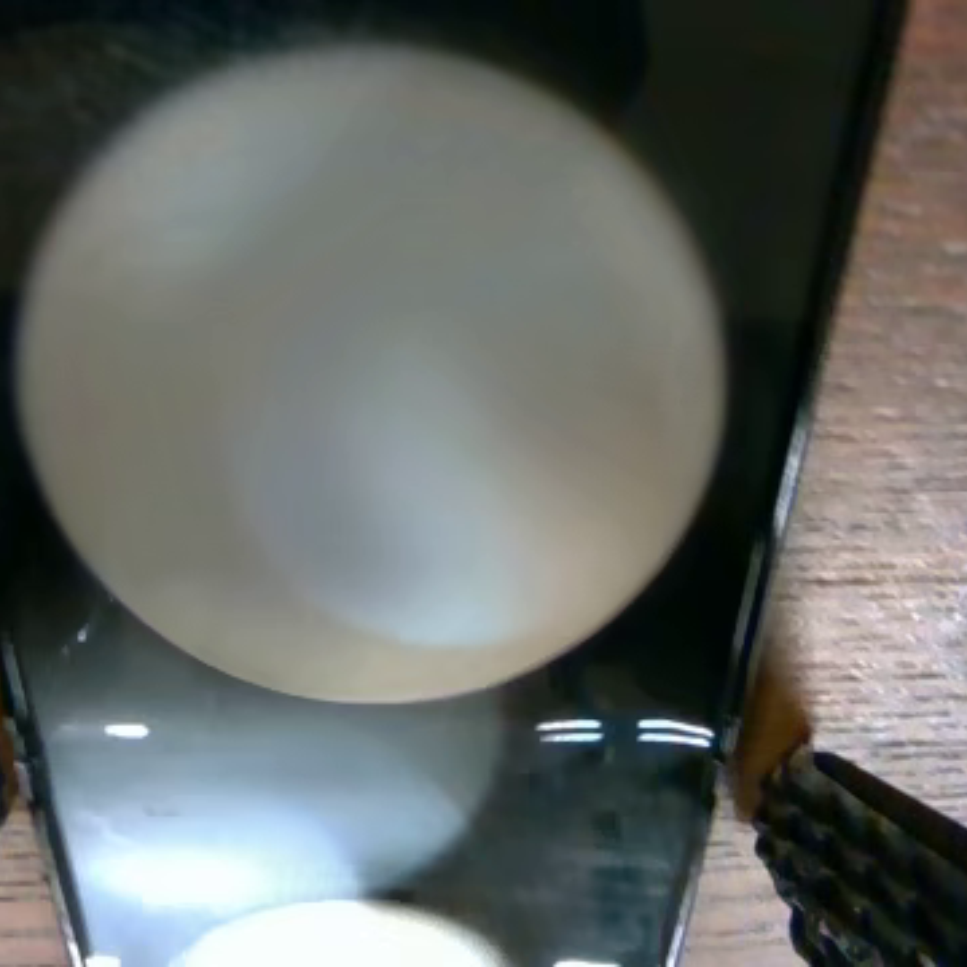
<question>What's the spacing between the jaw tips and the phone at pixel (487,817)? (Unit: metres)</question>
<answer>Roughly 0.012 metres</answer>
